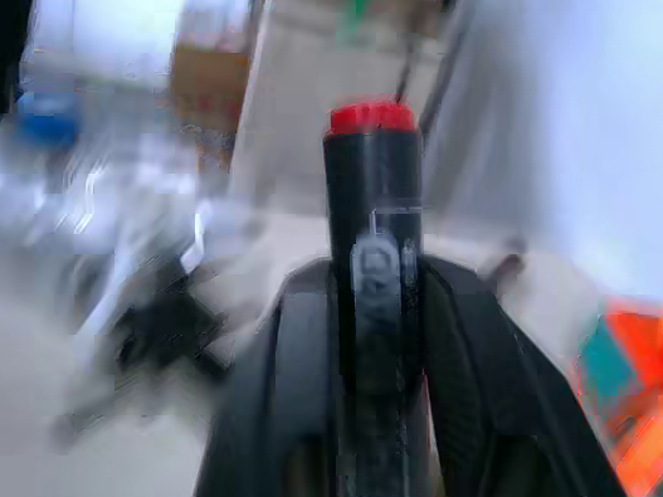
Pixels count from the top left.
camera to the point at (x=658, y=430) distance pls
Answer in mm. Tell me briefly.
The depth of the point at (x=658, y=430) is 385 mm.
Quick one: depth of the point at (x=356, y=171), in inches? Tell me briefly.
The camera sees the point at (x=356, y=171) at a depth of 3.5 in.
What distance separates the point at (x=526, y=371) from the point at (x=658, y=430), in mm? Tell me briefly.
The estimated distance from the point at (x=658, y=430) to the point at (x=526, y=371) is 416 mm.
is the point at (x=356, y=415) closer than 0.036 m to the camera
No
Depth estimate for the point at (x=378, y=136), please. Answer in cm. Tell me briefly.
The point at (x=378, y=136) lies at roughly 9.0 cm from the camera.
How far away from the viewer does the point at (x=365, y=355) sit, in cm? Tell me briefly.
The point at (x=365, y=355) lies at roughly 8.8 cm from the camera.
